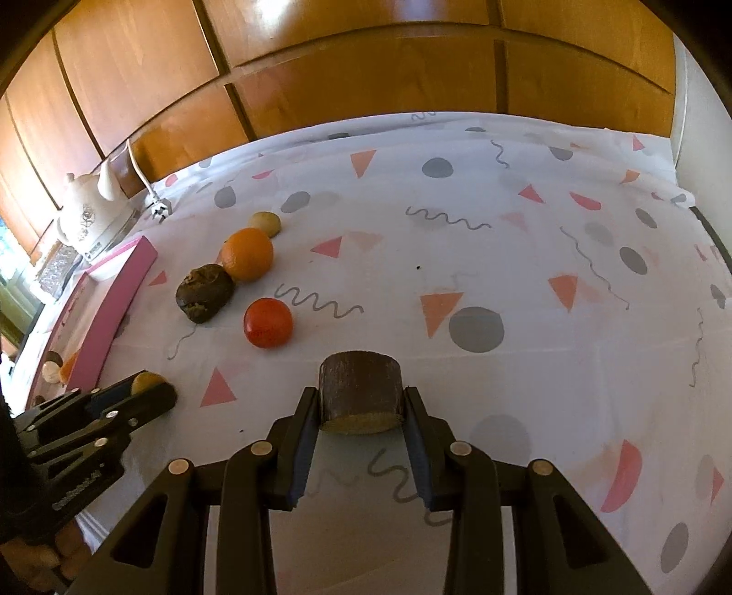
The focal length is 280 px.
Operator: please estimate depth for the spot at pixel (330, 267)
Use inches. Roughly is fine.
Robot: Roughly 7 inches
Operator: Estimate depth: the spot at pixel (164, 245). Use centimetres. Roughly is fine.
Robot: Roughly 27 centimetres
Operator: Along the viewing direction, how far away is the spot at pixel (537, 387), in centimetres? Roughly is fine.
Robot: Roughly 11 centimetres
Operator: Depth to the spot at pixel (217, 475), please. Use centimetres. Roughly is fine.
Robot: Roughly 7 centimetres
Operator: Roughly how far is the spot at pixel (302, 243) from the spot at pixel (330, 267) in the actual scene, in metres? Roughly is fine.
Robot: Roughly 0.04 metres
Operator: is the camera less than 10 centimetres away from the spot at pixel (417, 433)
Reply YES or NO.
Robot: YES
